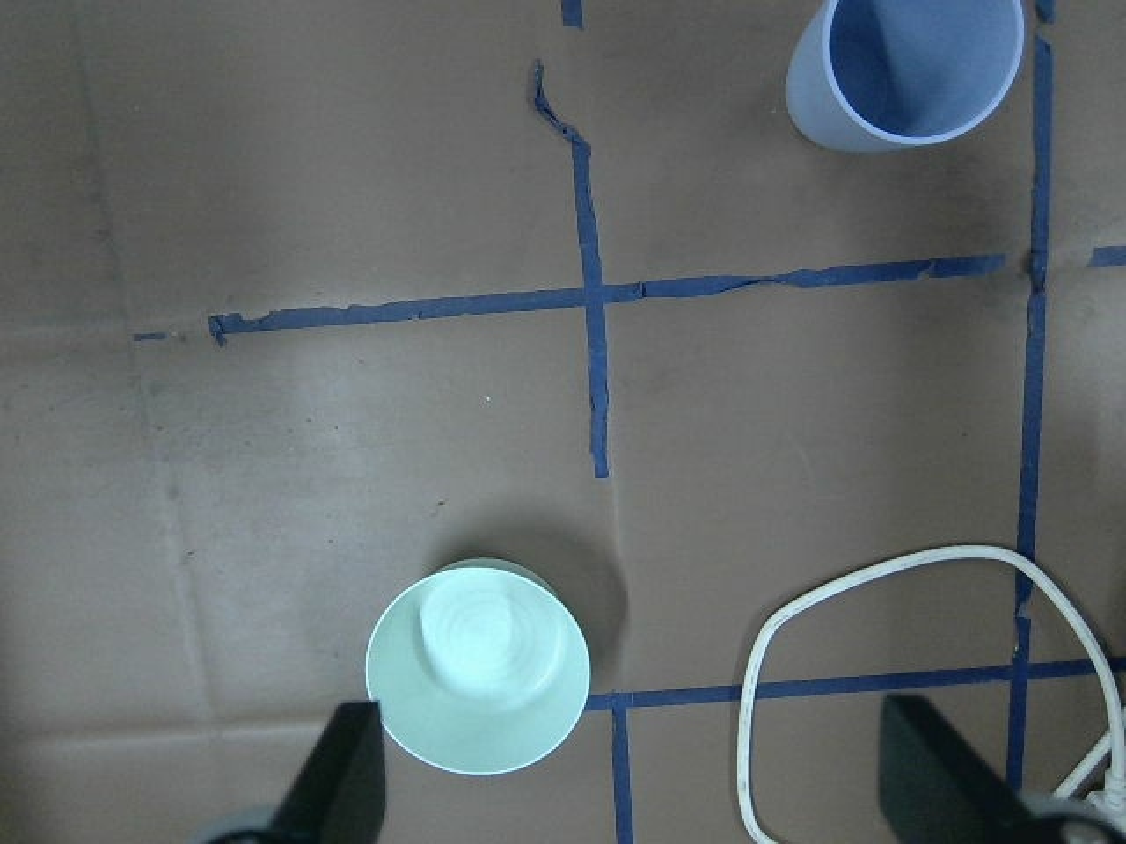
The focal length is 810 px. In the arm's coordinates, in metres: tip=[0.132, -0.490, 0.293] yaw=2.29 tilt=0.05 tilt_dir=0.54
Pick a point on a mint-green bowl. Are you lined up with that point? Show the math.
Mint-green bowl: at (479, 665)
Spot straight below the gripper: (594, 452)
Error right in the image ~ -0.068 m
Error up in the image ~ -0.126 m
Image right, in the arm's axes = (cos(yaw), sin(yaw)) = (cos(2.29), sin(2.29)) = (-0.659, 0.752)
Image up, in the arm's axes = (-sin(yaw), cos(yaw)) = (-0.752, -0.659)
Move = error right * image right + error up * image up = -0.068 * (-0.659, 0.752) + (-0.126) * (-0.752, -0.659) = (0.140, 0.032) m
Target = tip + move = (0.132, -0.490) + (0.140, 0.032) = (0.272, -0.458) m
Distance to move = sqrt(0.140**2 + 0.032**2) = 0.144 m
Lined up (within 0.02 m)? 0.144 >= 0.02, so no
